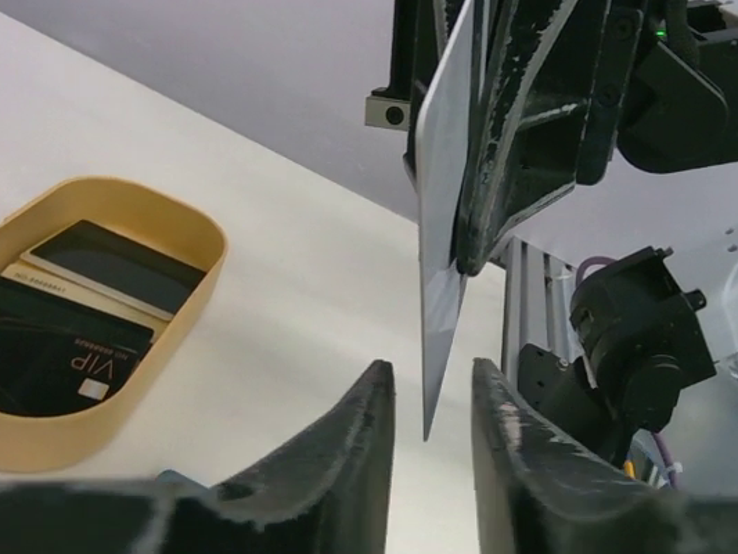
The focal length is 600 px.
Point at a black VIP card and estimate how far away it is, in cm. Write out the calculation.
Position in the image: (90, 255)
Endpoints: (50, 238), (187, 297)
Size in the image = sqrt((187 - 50)**2 + (297 - 238)**2) = 149 px
Physical size ~ 8.1 cm
Distance from the camera = focal length * physical size / size in the image = 600 * 8.1 / 149 = 32.6 cm
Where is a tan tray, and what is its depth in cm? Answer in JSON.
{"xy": [9, 442], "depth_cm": 23.9}
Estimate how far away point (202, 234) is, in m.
0.379
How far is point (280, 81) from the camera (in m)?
0.635
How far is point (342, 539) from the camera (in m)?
0.071
